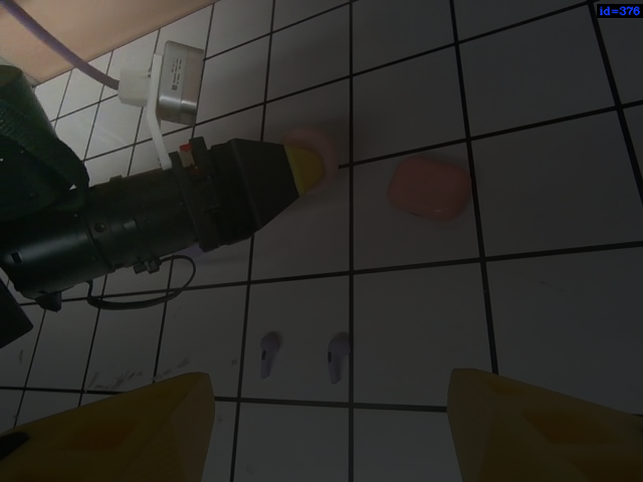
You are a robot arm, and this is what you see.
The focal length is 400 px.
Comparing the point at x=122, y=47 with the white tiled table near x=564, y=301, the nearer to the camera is the white tiled table near x=564, y=301.
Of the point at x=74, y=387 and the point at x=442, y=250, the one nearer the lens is the point at x=442, y=250.
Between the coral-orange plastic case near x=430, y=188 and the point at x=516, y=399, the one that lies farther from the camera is the coral-orange plastic case near x=430, y=188.
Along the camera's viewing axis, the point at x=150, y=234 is 232 mm out.
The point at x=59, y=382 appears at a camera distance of 429 mm.
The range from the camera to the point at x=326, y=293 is 325 mm.
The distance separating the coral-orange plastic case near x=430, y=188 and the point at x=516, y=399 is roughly 235 mm.
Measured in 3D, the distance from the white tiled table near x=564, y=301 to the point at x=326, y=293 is 168 mm.
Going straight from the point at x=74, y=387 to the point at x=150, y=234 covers 291 mm.
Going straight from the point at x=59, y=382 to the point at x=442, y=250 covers 425 mm.
